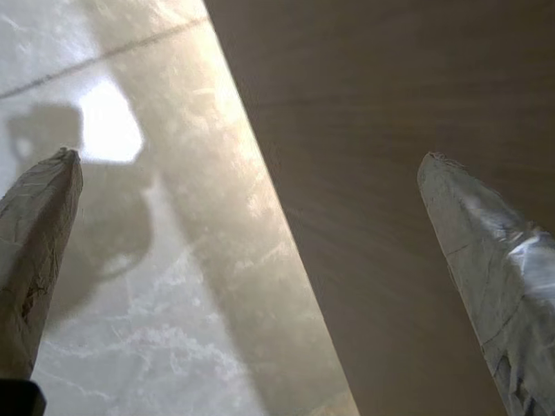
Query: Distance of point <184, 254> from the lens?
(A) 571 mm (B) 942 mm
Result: (A)
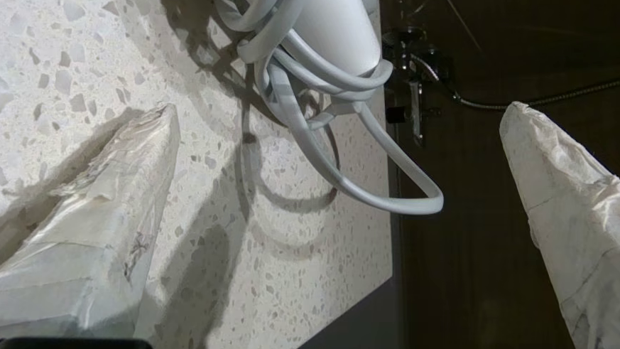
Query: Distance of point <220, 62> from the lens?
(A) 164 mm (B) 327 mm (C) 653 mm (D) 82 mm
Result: (A)
